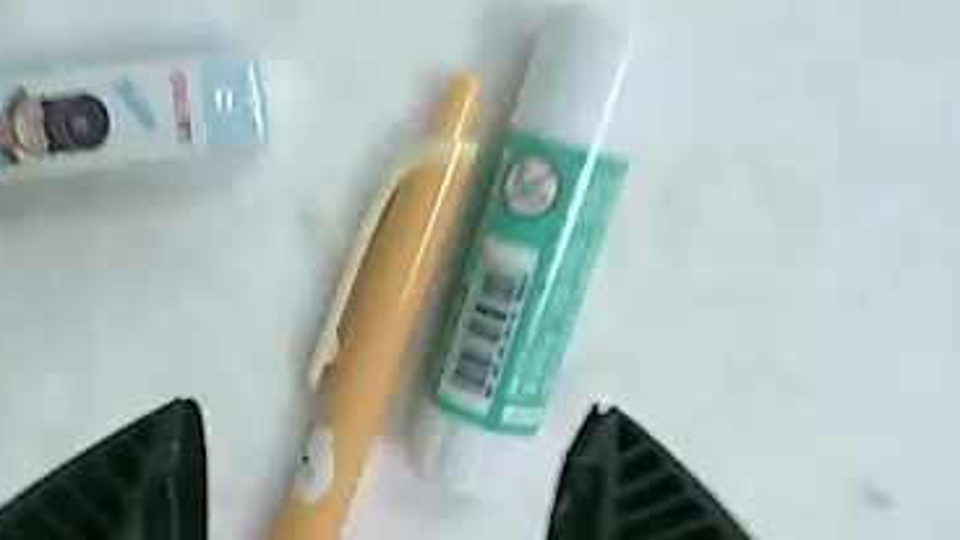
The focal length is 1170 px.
- Verify: width of the green-and-white glue stick > 0.0089 metres? Answer in JSON.
- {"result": true}
- distance from the orange pen at <392, 270> to the green-and-white glue stick at <554, 186> (m)? Answer in JSON.
- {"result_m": 0.032}
- How much does the green-and-white glue stick measure along its longest side (m)? Answer in JSON.
- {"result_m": 0.087}
